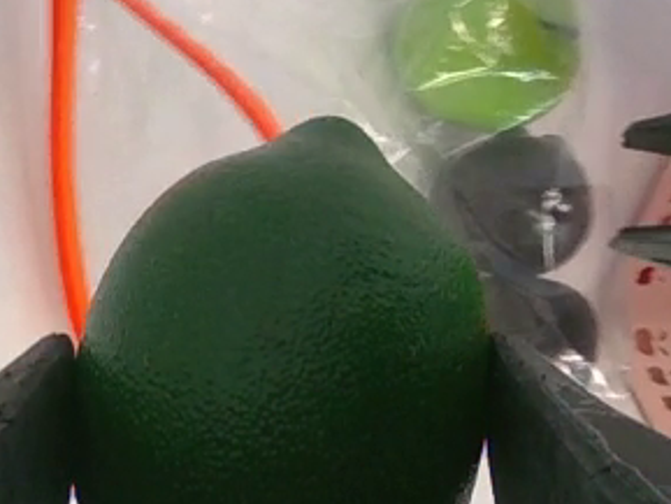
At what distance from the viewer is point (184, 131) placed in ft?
1.035

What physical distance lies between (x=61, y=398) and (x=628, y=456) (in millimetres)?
75

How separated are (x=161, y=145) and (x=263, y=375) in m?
0.206

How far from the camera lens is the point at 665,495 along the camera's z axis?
0.274ft

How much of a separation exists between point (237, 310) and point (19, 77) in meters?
0.187

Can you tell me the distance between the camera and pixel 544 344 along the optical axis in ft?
1.251

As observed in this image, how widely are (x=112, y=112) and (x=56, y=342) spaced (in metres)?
0.170

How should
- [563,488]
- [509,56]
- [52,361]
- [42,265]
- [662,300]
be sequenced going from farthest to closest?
[662,300] > [509,56] > [42,265] > [52,361] > [563,488]

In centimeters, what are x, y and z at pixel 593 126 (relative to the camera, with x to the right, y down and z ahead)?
(14.7, -7.2, 52.1)

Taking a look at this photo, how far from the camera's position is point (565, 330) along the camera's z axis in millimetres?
381

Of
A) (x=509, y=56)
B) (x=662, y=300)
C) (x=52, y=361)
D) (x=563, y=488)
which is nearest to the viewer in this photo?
(x=563, y=488)

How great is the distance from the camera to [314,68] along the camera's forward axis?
0.362 m

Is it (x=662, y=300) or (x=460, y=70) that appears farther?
(x=662, y=300)

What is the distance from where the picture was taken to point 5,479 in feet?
0.331

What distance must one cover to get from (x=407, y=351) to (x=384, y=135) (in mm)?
271

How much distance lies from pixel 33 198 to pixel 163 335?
17.1cm

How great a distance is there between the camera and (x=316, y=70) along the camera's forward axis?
1.191 feet

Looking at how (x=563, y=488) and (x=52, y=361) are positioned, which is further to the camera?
(x=52, y=361)

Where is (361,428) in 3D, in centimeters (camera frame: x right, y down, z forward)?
(0.3, 2.3, 11.7)

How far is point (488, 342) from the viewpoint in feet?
0.456

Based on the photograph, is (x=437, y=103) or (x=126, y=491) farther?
(x=437, y=103)

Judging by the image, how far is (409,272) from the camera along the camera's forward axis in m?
0.126

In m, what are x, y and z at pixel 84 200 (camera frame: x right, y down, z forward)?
(-0.080, -0.016, 0.286)
